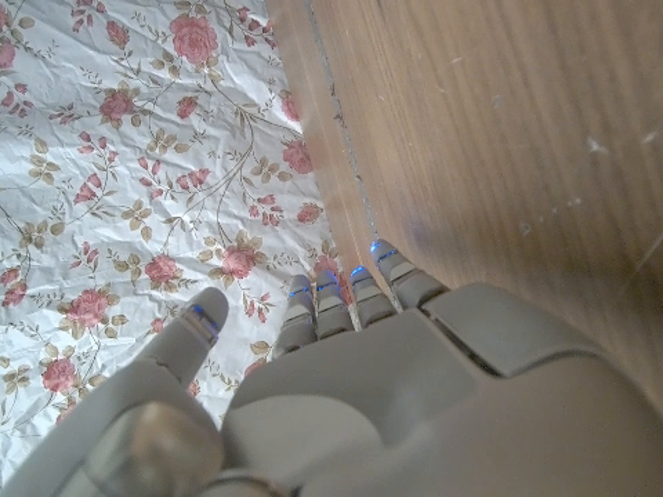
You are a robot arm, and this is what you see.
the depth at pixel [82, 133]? 51.0 cm.
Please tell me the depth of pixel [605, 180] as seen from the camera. 8.7 cm.
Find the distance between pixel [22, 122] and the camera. 50.5 cm.
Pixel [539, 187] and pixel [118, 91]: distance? 66.2 cm.
